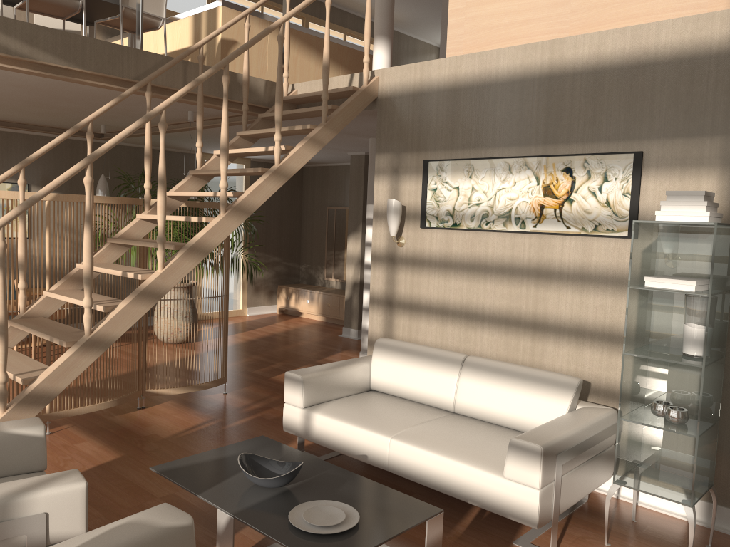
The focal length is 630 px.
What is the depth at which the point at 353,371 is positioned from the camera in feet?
13.8

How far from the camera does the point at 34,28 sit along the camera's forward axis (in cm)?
400

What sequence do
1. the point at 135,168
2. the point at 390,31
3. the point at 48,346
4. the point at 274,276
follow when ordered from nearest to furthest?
the point at 48,346, the point at 390,31, the point at 135,168, the point at 274,276

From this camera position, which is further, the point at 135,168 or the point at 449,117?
the point at 135,168

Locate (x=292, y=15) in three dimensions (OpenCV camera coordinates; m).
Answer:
(-0.48, -1.71, 4.19)

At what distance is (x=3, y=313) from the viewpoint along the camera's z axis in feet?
9.98

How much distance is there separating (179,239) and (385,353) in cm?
398

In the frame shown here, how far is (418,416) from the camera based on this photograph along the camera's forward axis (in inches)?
148

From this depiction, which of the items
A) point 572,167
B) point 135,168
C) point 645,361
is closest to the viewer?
point 645,361

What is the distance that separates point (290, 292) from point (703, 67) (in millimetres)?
7269

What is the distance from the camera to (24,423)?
9.29ft

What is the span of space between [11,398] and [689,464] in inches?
192

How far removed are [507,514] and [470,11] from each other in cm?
336

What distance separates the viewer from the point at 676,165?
11.3ft

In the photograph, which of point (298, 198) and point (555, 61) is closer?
point (555, 61)

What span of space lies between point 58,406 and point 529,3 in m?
4.19

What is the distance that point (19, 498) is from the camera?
2.13 meters

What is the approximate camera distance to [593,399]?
379 cm

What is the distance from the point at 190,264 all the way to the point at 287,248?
6515mm

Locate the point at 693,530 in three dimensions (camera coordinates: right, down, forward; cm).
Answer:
(147, 115, 283)

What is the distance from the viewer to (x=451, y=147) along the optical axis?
4407mm

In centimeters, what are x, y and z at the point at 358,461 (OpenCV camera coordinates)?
(-4, 121, 406)

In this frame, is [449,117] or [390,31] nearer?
[449,117]
